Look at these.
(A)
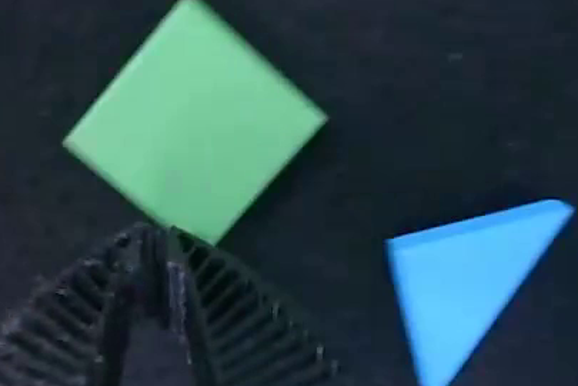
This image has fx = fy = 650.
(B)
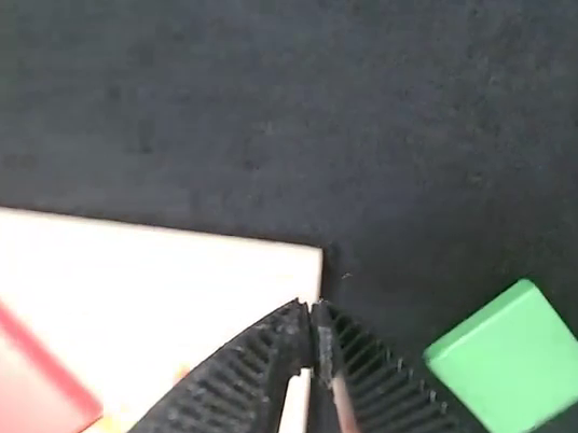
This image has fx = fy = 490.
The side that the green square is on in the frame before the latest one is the left.
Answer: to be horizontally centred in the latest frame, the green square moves left.
